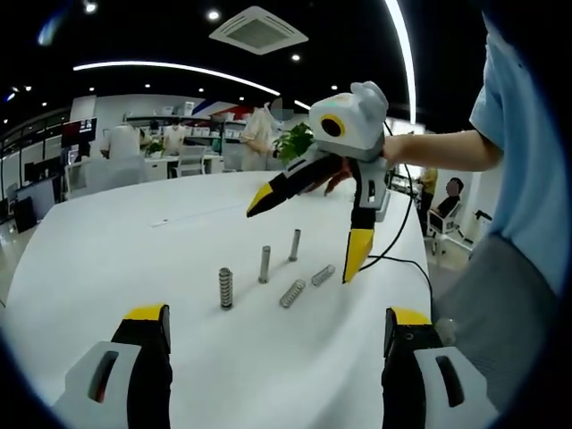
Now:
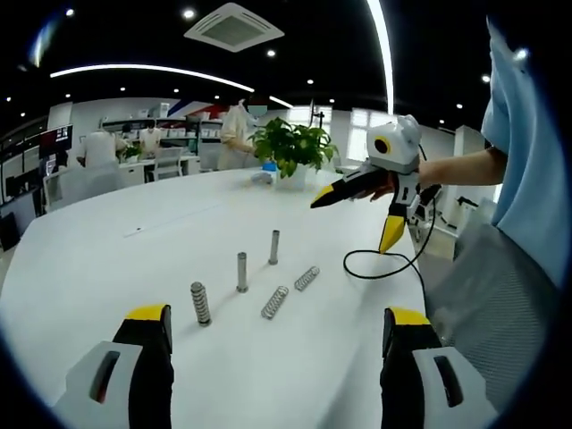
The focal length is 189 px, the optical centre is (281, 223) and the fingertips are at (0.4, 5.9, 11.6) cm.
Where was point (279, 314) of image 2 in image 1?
[294, 305]
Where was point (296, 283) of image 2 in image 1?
[312, 279]
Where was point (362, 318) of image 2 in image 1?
[370, 316]
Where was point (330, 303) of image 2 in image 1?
[342, 299]
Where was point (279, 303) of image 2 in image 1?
[296, 295]
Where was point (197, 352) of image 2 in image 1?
[216, 335]
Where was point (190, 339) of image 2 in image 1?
[211, 321]
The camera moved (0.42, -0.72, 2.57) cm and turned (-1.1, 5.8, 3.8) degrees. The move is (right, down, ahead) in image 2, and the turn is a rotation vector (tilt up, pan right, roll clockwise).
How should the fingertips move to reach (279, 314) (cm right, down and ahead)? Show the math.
Match in image 1: (294, 305)
Lens distortion: too large to triangulate
Depth ≈ 21.2 cm
Right of the camera ≈ -0.2 cm
Down from the camera ≈ 11.1 cm
Offset = (right, down, depth) - fingertips = (-0.2, 11.1, 21.2) - (0.4, 5.9, 11.6) = (-0.6, 5.2, 9.6) cm
Is that point where the fingertips would close? no
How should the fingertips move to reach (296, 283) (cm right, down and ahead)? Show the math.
Match in image 1: (312, 279)
Lens distortion: small
Corrected for the turn = (312, 279) rotated by (1.1, -5.8, -3.8) degrees = (296, 273)
Parallax in y = 273 - 283 = -10 px
Pixels from centre = 273 - 223 = 50 px
Depth = (focal length · move down - pixels from centre · move ahead) / parallax = (189 · (-0.72) - 50 · 2.57) / (-10) = (-136.08 - 128.5) / (-10) = -264.58 / (-10) = 26.5 cm
Right of the camera ≈ 2.2 cm
Down from the camera ≈ 8.8 cm
Offset = (right, down, depth) - fingertips = (2.2, 8.8, 26.5) - (0.4, 5.9, 11.6) = (1.8, 2.9, 14.9) cm
Is that point where the fingertips would close? no
